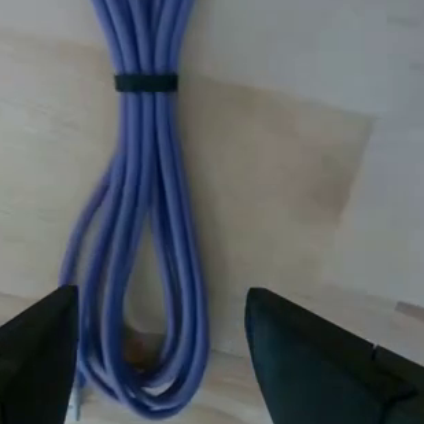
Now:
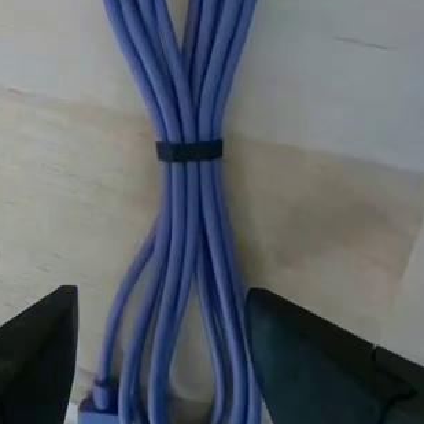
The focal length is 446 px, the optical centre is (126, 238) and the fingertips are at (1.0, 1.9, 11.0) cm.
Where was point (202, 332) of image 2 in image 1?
[154, 267]
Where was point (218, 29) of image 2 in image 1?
out of view
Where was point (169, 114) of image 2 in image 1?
[126, 43]
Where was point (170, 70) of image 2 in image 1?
out of view
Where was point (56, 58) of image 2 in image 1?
out of view
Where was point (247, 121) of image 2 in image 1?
[202, 59]
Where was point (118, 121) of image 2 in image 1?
[74, 51]
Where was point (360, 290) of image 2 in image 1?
[301, 225]
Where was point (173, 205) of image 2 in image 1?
[129, 136]
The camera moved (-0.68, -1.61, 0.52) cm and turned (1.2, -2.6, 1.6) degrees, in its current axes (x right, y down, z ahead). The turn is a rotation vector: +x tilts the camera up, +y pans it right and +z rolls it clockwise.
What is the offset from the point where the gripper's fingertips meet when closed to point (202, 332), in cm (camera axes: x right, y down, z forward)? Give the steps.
In image 1: (154, 267)
Lens distortion: small
With the camera's turn undone = (154, 267) rotated by (-1.2, 2.6, -1.6) degrees = (175, 275)
Parallax in y = 275 - 332 = -57 px
Pixels from centre = 275 - 238 = 37 px
Depth = (focal length × move down - pixels from centre × move ahead) / parallax = (446 × (-1.61) - 37 × 0.52) / (-57) = (-718.06 - 19.24) / (-57) = -737.3 / (-57) = 12.9 cm
Right of the camera = (x - centre x) × depth / focal length = (202 - 126) × 12.9 / 446 = 2.2 cm
Down from the camera = (y - centre y) × depth / focal length = (332 - 238) × 12.9 / 446 = 2.7 cm
Offset = (right, down, depth) - fingertips = (2.2, 2.7, 12.9) - (1.0, 1.9, 11.0) = (1.2, 0.8, 1.9) cm
Would the fingertips close on that exact spot? no
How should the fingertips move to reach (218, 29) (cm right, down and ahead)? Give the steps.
In image 1: out of view, so can't triangulate
Estimated depth ≈ 10.6 cm
Right of the camera = (x - centre x) × depth / focal length = (218 - 126) × 10.6 / 446 = 2.2 cm
Down from the camera = (y - centre y) × depth / focal length = (29 - 238) × 10.6 / 446 = -5.0 cm
Offset = (right, down, depth) - fingertips = (2.2, -5.0, 10.6) - (1.0, 1.9, 11.0) = (1.2, -6.9, -0.4) cm
Would the fingertips close on that exact spot? no
